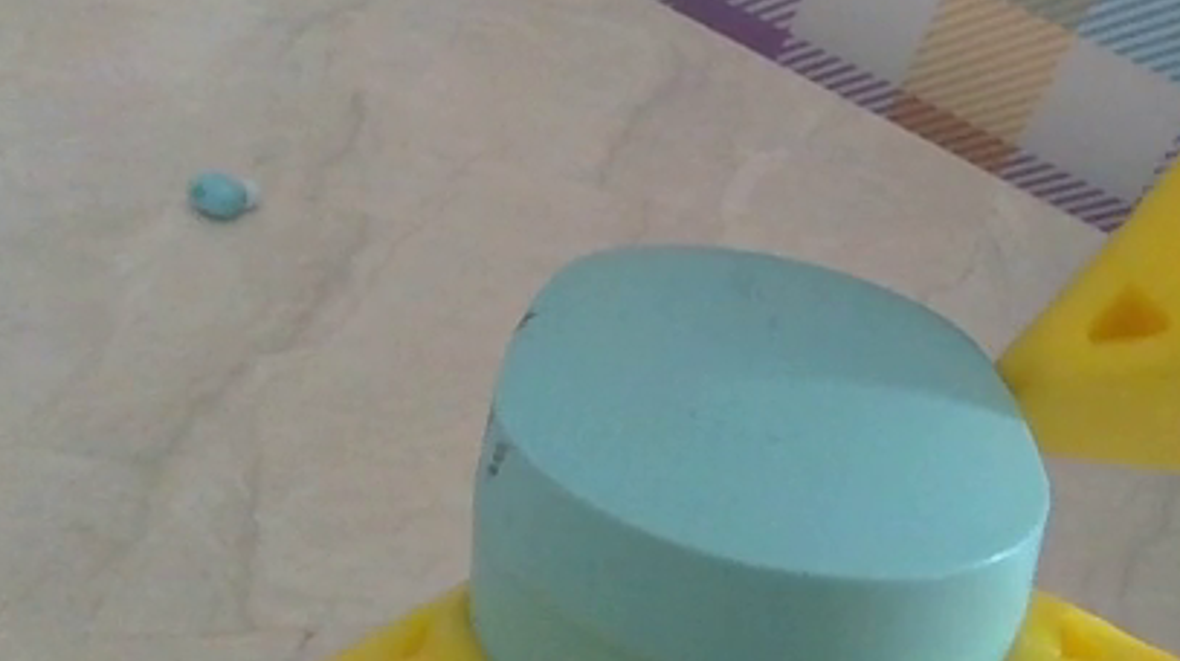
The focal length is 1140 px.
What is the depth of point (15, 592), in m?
0.315
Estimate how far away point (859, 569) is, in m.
0.062
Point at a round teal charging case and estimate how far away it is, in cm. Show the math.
Location: (763, 485)
Opposite edges: (476, 496), (1021, 611)
Size in pixels = √((1021 − 476)² + (611 − 496)²) = 557 px
True size ≈ 3.4 cm
Depth = focal length × true size ÷ size in pixels = 1140 × 3.4 ÷ 557 = 7.0 cm
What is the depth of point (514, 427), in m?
0.069
